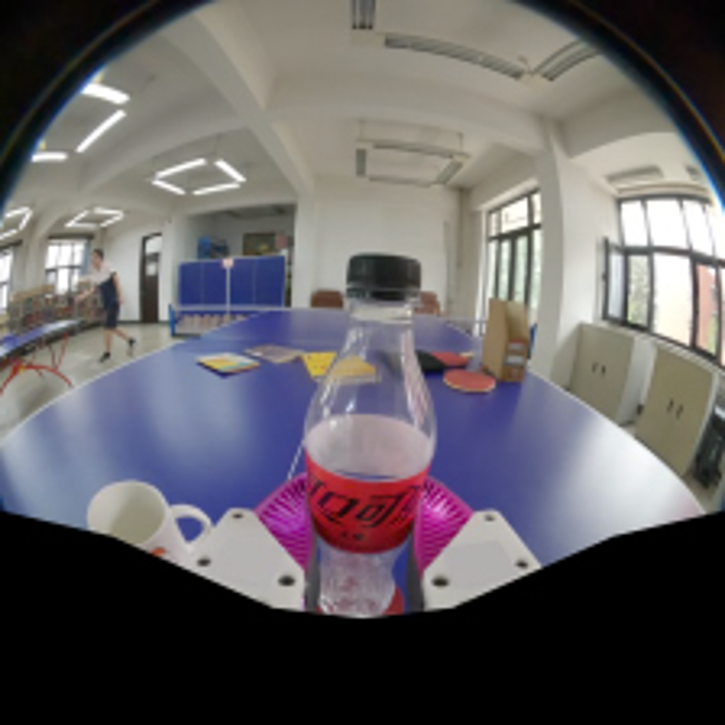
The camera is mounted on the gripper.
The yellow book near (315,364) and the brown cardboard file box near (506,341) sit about 0.602 m from each other.
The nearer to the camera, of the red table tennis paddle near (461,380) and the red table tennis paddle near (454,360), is the red table tennis paddle near (461,380).
